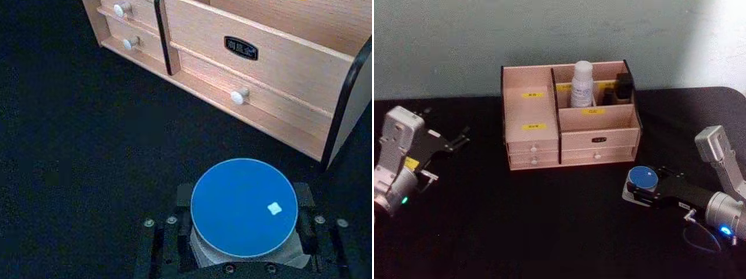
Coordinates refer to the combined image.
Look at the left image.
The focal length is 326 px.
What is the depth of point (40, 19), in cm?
41.7
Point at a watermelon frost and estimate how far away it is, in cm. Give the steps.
Location: (244, 207)
Edges: (190, 208), (298, 208)
Span in pixels = 298 - 190 = 108 px
True span: about 4.6 cm
Depth = focal length * true span / span in pixels = 326 * 4.6 / 108 = 13.9 cm
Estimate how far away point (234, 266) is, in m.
0.103
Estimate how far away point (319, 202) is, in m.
0.222
